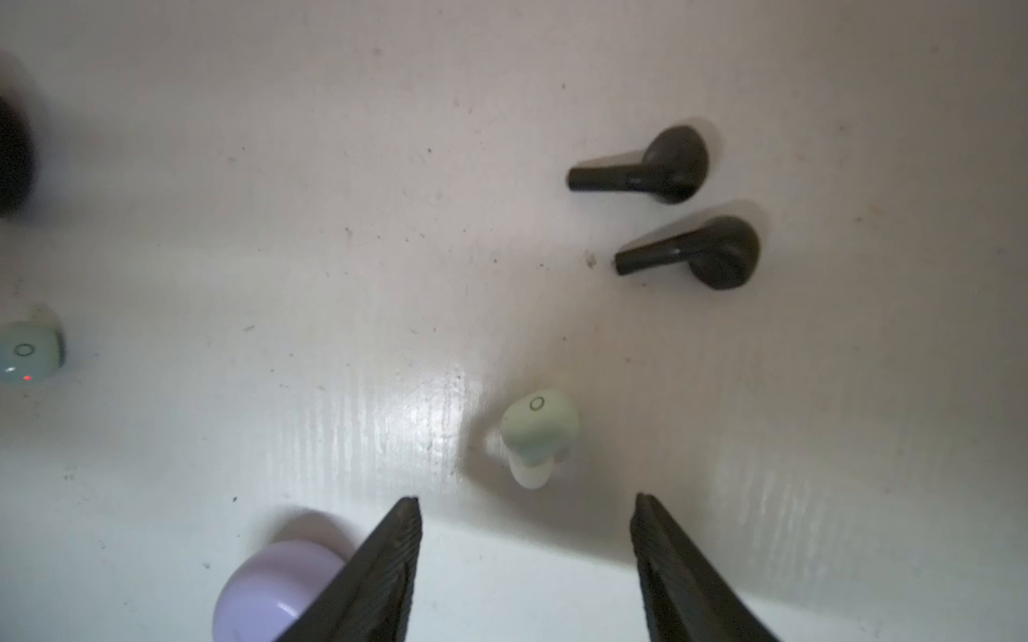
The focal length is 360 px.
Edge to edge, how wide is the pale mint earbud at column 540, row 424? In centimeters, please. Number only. 1.9
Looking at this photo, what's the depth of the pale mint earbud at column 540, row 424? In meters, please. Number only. 0.099
